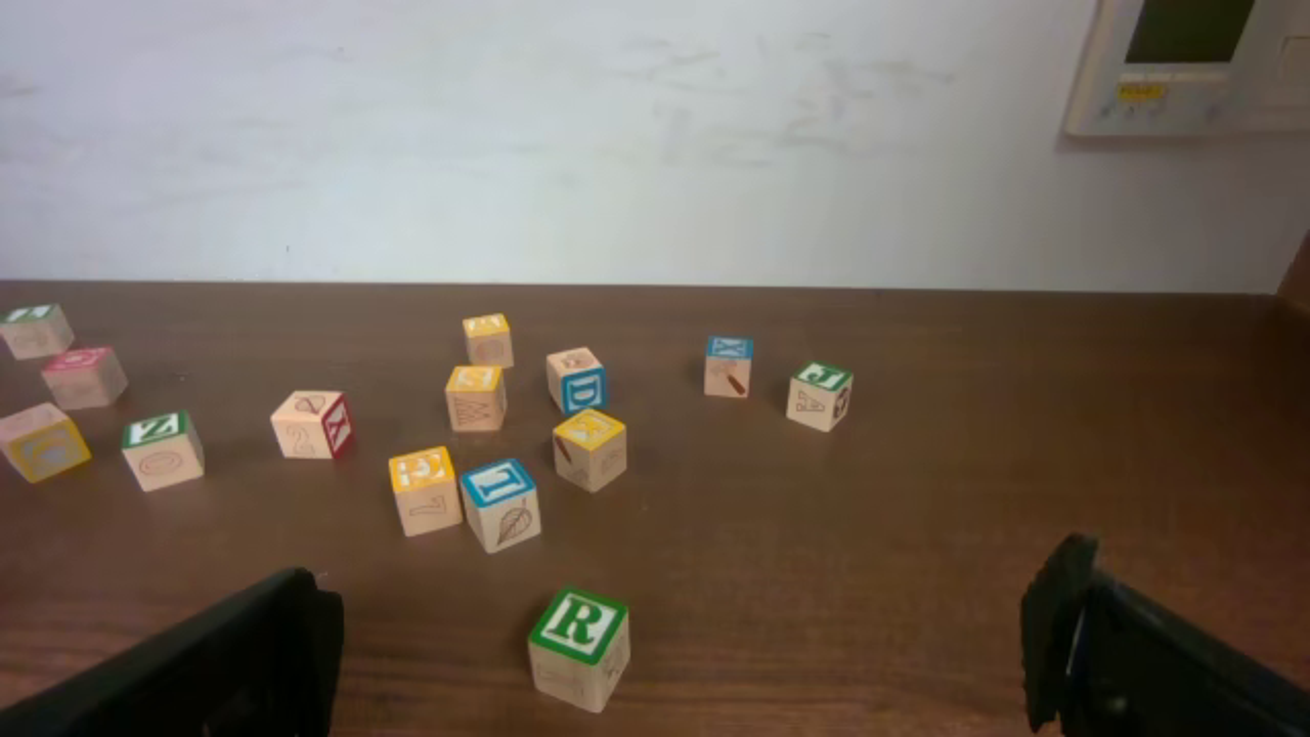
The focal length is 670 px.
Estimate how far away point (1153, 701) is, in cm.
7.0
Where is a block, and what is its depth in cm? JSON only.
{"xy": [580, 643], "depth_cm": 25.1}
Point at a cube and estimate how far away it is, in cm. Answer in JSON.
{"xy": [498, 488], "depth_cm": 32.9}
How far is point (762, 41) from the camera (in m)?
0.521
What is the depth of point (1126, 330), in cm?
55.0
